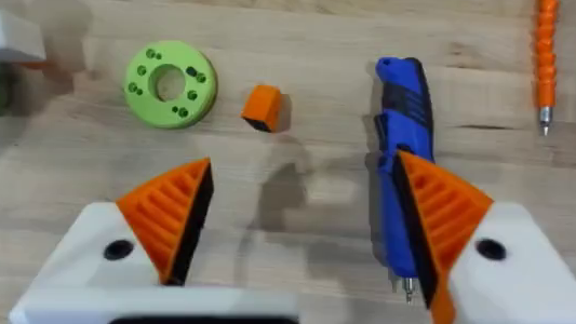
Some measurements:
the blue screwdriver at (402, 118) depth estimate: 361 millimetres
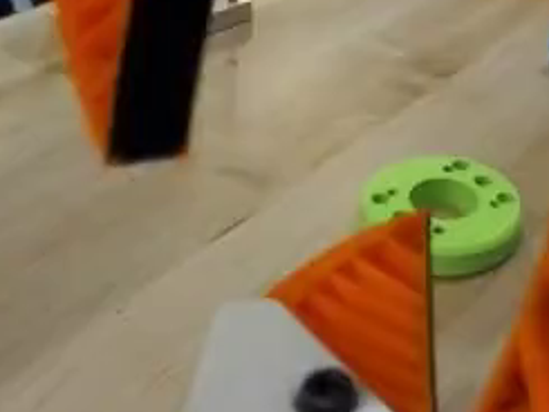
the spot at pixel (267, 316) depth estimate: 130 millimetres
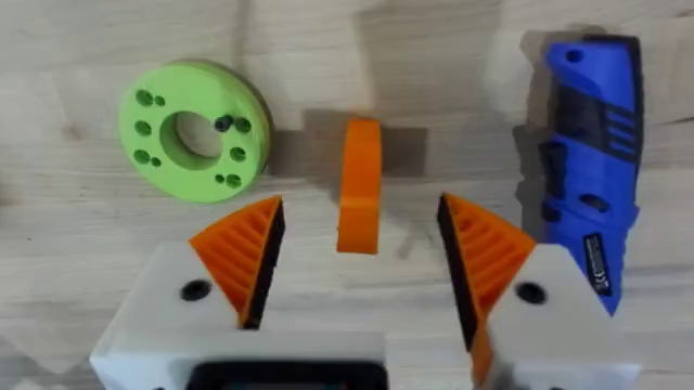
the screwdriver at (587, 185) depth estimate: 225 millimetres
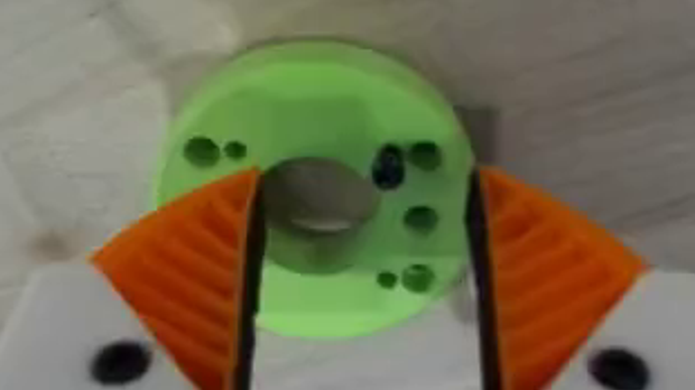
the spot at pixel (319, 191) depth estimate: 237 millimetres
